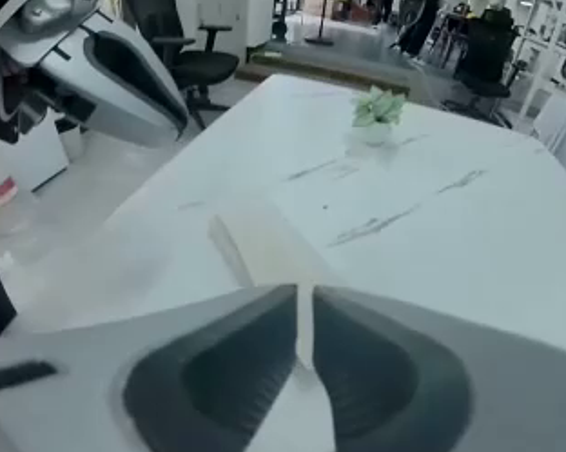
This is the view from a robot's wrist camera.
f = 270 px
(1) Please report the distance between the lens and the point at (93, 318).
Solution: 0.203 metres.
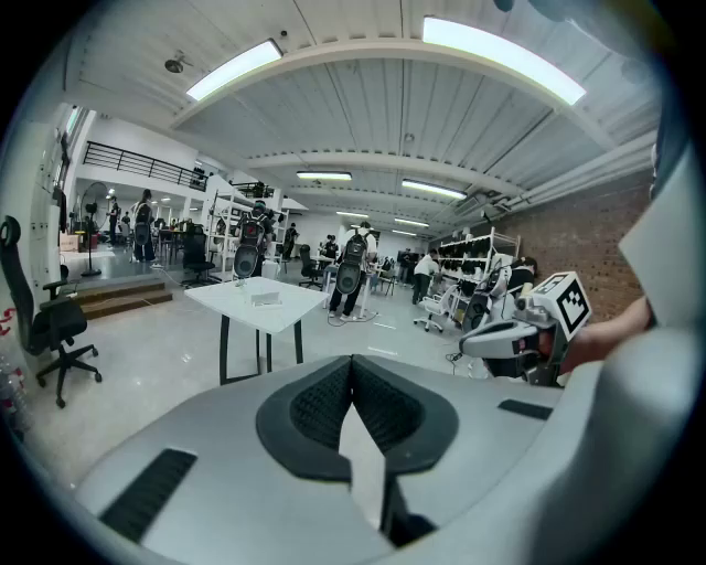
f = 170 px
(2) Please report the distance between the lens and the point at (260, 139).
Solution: 2.329 metres.
